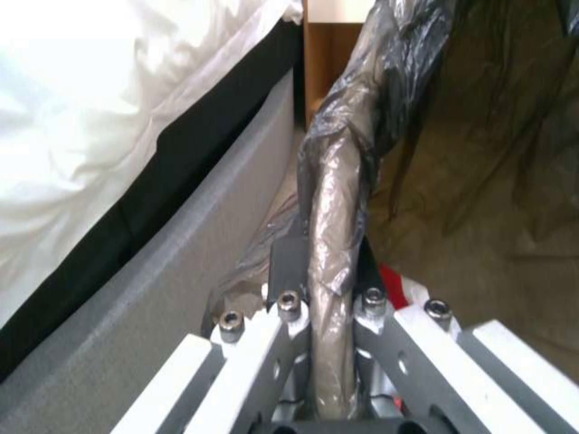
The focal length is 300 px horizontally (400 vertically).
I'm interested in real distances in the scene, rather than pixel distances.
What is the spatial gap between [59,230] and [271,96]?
0.608 meters

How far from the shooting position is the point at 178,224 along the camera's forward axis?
1.671 ft

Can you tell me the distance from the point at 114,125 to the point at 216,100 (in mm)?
268

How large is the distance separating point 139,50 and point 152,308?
0.919 feet

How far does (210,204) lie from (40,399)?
0.318m

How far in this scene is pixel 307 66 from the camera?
37.60 inches

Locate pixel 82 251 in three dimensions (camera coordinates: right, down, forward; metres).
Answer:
(-0.273, 0.032, 0.385)

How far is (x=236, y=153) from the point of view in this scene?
0.653 metres

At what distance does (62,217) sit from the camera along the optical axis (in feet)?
1.001

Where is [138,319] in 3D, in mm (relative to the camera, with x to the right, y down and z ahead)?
(-226, 112, 437)

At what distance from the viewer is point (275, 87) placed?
847mm

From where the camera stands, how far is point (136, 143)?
37.4cm

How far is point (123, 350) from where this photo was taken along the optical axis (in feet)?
1.395

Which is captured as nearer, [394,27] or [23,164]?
[394,27]

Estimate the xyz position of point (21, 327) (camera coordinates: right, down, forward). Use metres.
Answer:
(-0.304, 0.091, 0.330)

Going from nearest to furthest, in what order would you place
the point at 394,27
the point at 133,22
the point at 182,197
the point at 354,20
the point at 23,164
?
the point at 394,27, the point at 23,164, the point at 133,22, the point at 182,197, the point at 354,20

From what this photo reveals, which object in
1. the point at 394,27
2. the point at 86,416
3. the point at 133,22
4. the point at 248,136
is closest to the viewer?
the point at 394,27

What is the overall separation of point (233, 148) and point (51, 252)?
399 millimetres

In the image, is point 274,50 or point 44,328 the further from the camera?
point 274,50

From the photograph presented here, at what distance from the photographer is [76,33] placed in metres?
0.282

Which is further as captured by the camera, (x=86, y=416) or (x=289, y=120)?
(x=289, y=120)

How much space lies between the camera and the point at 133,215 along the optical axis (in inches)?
17.93

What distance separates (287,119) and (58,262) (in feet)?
2.222
